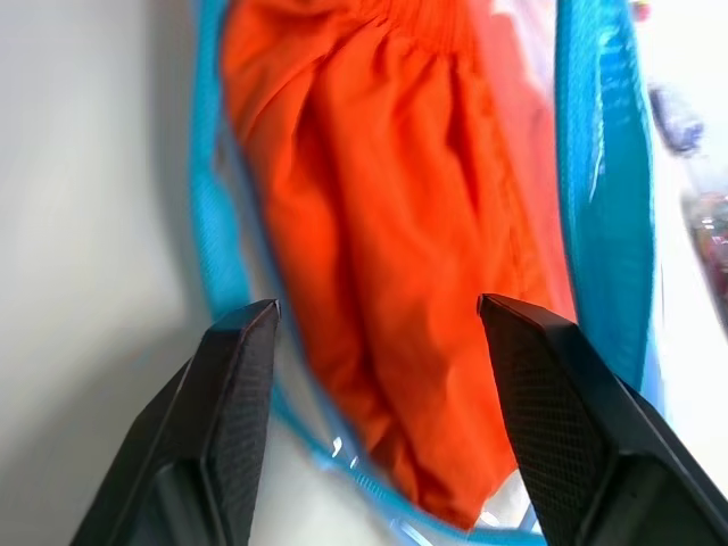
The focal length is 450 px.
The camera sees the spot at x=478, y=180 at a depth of 5.7 inches.
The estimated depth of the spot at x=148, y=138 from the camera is 3.9 inches.
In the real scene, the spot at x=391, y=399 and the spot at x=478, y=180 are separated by 3.1 inches, point to point.
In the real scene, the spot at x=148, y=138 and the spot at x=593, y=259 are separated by 3.9 inches, point to point.
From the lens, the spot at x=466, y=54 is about 6.0 inches away.
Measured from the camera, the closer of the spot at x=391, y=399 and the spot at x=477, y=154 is the spot at x=391, y=399.
